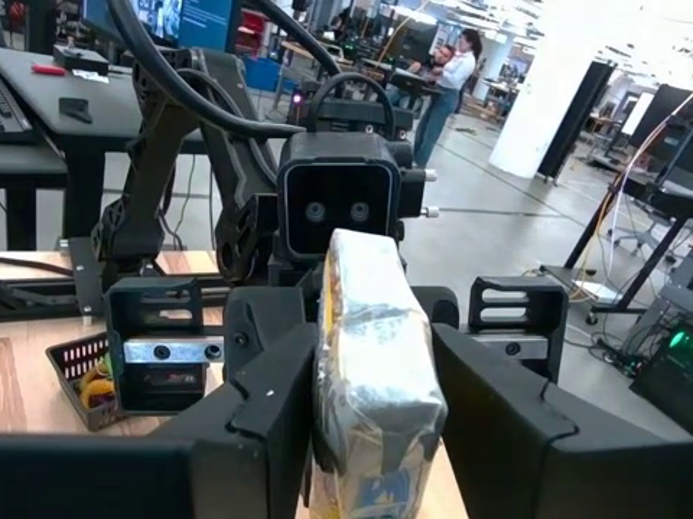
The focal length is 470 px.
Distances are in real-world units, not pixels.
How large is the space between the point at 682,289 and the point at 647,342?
39.7cm

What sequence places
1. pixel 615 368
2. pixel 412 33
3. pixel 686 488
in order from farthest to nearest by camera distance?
1. pixel 412 33
2. pixel 615 368
3. pixel 686 488

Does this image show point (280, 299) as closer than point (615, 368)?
Yes

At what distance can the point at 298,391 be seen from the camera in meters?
0.078

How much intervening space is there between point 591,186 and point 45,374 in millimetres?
6468

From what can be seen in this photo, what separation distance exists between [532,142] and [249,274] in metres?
6.039

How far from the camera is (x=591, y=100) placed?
18.198 ft

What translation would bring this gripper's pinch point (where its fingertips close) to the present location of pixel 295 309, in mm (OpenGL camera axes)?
(-25, 1, -63)

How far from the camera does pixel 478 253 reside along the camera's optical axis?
12.372 feet

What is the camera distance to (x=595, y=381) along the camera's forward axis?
274.5 cm

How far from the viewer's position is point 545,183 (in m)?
6.047

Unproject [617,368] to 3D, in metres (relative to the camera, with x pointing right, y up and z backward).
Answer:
(1.681, -0.680, -2.965)

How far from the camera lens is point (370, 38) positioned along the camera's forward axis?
5.139 meters

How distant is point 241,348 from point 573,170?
678.1cm

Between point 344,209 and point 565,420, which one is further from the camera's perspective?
point 344,209

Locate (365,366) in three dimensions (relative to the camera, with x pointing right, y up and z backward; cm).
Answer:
(0.3, -1.5, -6.7)

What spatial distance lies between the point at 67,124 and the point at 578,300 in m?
3.496

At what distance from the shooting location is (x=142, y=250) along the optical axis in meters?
0.644

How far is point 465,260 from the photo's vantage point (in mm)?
3579

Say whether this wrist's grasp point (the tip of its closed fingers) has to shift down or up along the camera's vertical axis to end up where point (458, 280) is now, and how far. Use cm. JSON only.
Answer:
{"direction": "down", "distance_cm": 12.6}

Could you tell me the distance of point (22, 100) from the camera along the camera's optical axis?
3.316 feet

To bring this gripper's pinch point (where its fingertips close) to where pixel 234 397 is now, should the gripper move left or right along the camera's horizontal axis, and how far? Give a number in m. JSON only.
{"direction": "left", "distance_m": 0.023}

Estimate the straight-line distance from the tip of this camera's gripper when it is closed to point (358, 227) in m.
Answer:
0.101

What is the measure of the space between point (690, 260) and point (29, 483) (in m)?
3.501

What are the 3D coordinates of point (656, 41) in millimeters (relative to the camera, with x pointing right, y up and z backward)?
(3247, 2296, -5023)

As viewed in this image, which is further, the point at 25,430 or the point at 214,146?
the point at 25,430

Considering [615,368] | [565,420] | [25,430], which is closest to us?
[565,420]
